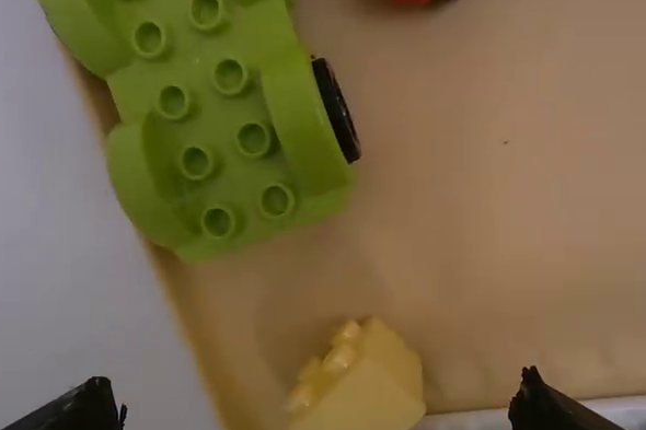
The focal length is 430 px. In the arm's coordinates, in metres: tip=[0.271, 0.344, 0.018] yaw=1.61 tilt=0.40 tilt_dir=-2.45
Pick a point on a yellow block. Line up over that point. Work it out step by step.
Yellow block: at (360, 420)
Going straight down, the gripper lands at: (334, 360)
Offset right in the image ≈ 0.007 m
Offset up in the image ≈ -0.015 m
Image right, in the arm's axes = (cos(yaw), sin(yaw)) = (cos(1.61), sin(1.61)) = (-0.039, 0.999)
Image up, in the arm's axes = (-sin(yaw), cos(yaw)) = (-0.999, -0.039)
Move = offset right · image right + offset up · image up = 0.007 · (-0.039, 0.999) + (-0.015) · (-0.999, -0.039) = (0.015, 0.008) m
Target = tip + move = (0.271, 0.344) + (0.015, 0.008) = (0.286, 0.352) m
Length of the move = √(0.015² + 0.008²) = 0.017 m
Lined up before moving (within 0.02 m)? 0.017 < 0.02, so yes
